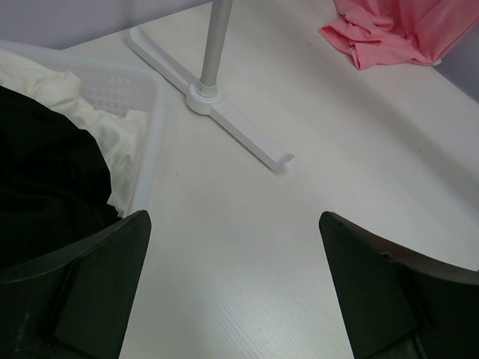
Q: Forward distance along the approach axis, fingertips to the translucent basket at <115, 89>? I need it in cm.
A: 25.5
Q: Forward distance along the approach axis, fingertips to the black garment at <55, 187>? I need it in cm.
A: 7.5
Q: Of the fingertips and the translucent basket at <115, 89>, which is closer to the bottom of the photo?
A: the fingertips
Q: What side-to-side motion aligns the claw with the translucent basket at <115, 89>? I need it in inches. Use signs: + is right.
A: -6.4
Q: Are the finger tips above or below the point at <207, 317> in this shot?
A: above
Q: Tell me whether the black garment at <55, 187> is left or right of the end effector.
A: left
